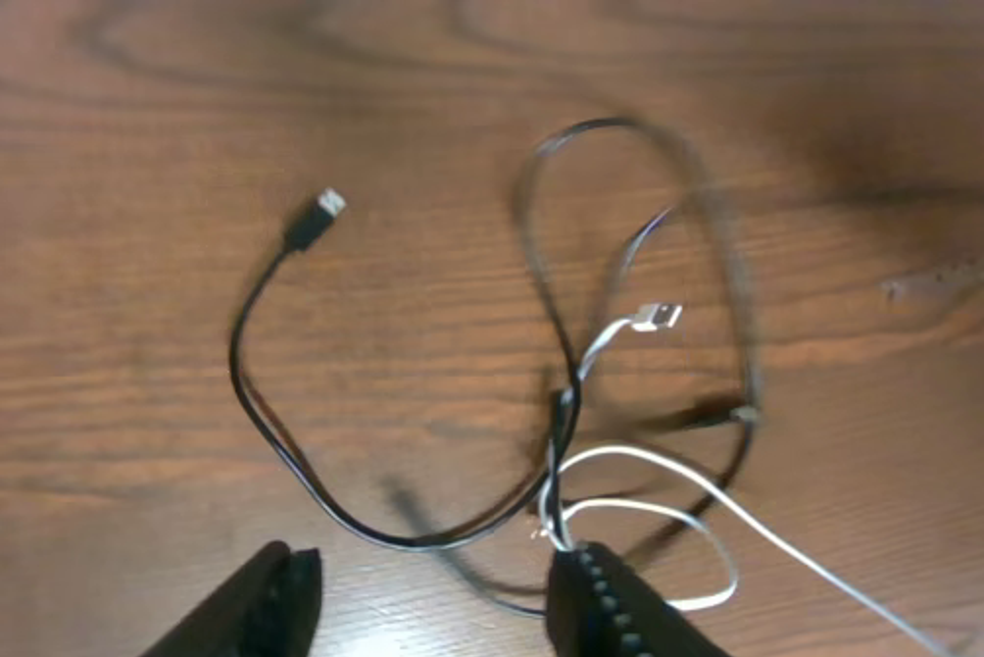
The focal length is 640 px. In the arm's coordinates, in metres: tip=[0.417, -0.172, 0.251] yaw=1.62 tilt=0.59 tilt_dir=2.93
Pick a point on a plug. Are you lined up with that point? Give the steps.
Plug: at (326, 208)
Spot straight below the gripper: (350, 468)
Error right in the picture ≈ -0.018 m
Error up in the picture ≈ 0.141 m
Picture right, in the arm's axes = (cos(yaw), sin(yaw)) = (cos(1.62), sin(1.62)) = (-0.049, 0.999)
Picture up, in the arm's axes = (-sin(yaw), cos(yaw)) = (-0.999, -0.049)
Move = error right × picture right + error up × picture up = -0.018 × (-0.049, 0.999) + 0.141 × (-0.999, -0.049) = (-0.140, -0.025) m
New position = tip + move = (0.417, -0.172) + (-0.140, -0.025) = (0.277, -0.197) m
Distance to move = √((-0.140)² + (-0.025)²) = 0.142 m
Lined up (within 0.02 m)? 0.142 ≥ 0.02, so no
